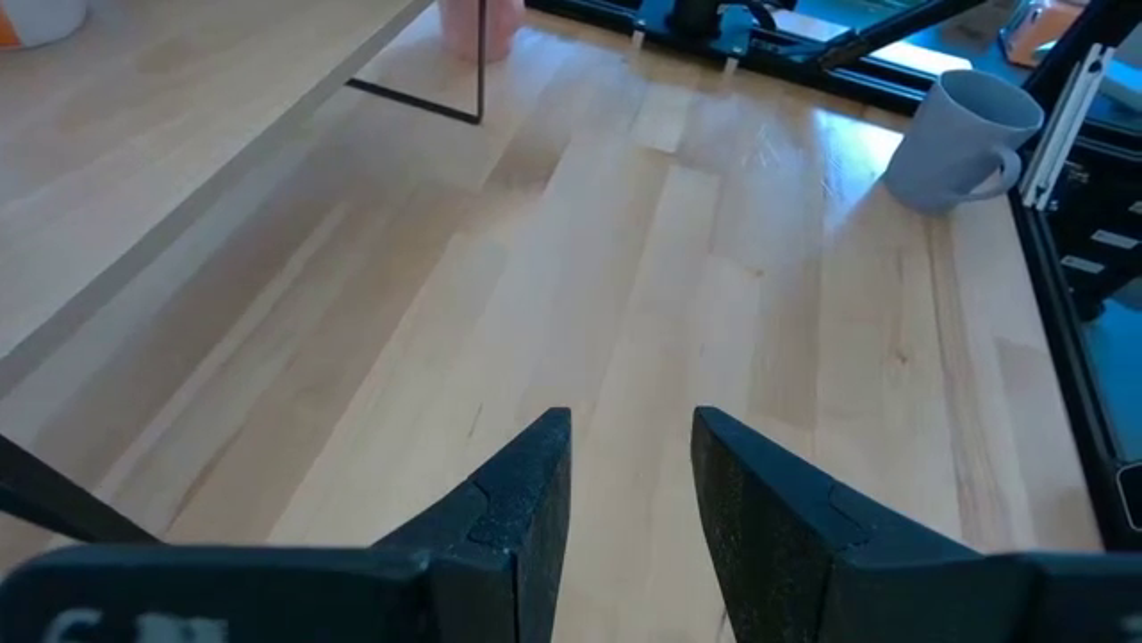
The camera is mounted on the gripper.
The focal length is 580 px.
How wide must the gripper open to fit around the mug at pixel (x=976, y=118)? Give it in mm. Leave out the unit. 98
Along the viewing direction, how far away is the mug at pixel (x=976, y=118)? Give it in mm. Leave out the unit. 458
